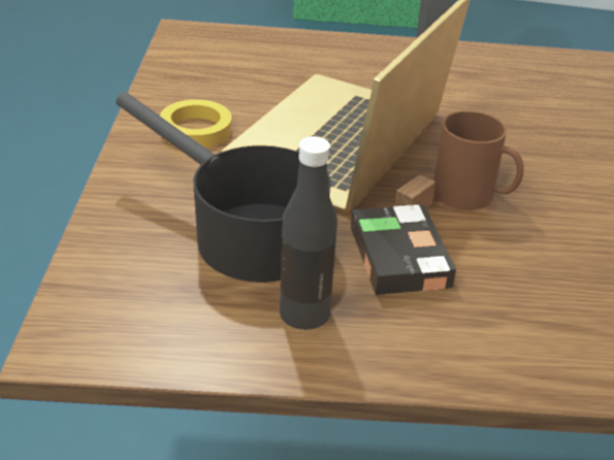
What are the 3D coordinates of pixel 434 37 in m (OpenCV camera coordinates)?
(0.178, -0.268, 1.229)

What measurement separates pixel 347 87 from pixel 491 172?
37.4cm

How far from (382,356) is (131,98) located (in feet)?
1.61

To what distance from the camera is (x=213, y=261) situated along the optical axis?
3.618ft

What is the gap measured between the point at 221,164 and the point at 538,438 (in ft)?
4.33

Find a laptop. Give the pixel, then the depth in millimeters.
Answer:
(387, 117), 1179 millimeters

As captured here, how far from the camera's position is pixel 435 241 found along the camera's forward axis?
1.12 metres

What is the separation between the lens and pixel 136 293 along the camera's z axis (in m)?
1.07

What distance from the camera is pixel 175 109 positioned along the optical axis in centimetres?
137.8

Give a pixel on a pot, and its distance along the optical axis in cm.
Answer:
(236, 193), 120.0 cm

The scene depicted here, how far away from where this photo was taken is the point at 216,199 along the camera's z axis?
3.874 ft

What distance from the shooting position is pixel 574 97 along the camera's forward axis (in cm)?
152.9

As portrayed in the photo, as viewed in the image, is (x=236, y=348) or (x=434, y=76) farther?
(x=434, y=76)

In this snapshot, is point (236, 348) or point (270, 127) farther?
point (270, 127)

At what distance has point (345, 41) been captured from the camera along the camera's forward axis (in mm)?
1664

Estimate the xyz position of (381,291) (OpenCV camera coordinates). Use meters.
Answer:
(0.090, 0.075, 1.080)

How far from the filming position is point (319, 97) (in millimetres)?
1458

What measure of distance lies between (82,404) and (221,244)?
124.2cm

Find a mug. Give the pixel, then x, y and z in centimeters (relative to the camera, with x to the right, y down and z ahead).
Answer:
[472,161], at (22.2, -9.3, 119.0)

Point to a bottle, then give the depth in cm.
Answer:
(309,242), 95.3 cm

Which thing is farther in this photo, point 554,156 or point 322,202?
point 554,156
